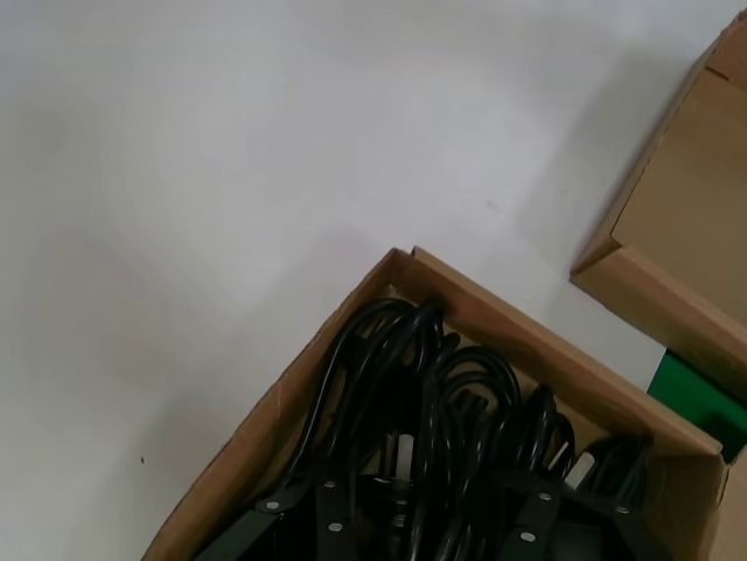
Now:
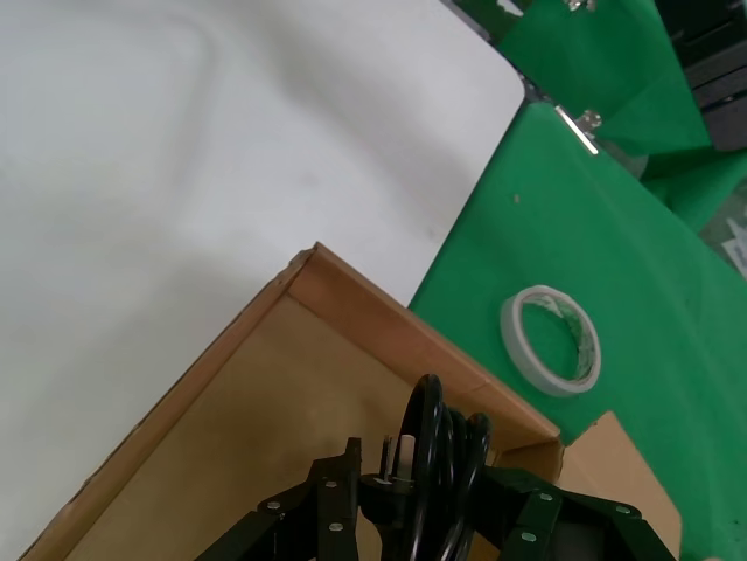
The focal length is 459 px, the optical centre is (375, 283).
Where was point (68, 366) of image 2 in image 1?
[585, 107]
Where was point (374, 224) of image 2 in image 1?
out of view
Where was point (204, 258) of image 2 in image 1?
[637, 46]
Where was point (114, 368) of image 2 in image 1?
[609, 110]
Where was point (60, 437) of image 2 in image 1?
[594, 143]
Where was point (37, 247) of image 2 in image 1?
[545, 44]
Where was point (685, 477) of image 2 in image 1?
out of view
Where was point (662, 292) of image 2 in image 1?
out of view
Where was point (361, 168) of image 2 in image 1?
out of view
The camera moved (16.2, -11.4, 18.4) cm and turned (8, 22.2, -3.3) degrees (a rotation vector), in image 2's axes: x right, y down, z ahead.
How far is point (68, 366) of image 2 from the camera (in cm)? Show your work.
In image 1: (585, 107)
Lens distortion: small
Without the rotation = (585, 107) rotated by (-8, -22.2, 3.3) degrees = (397, 196)
Parallax in x = 397 − 68 = 329 px
Pixels from centre = 397 − 375 = 22 px
Depth = (focal length × move right − pixels from centre × move ahead) / parallax = (459 × 16.2 − 22 × 18.4) / 329 = (7435.8 − 404.8) / 329 = 7031 / 329 = 21.4 cm
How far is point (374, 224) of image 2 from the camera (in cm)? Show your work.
In image 1: out of view, so can't triangulate
Depth ≈ 33.9 cm
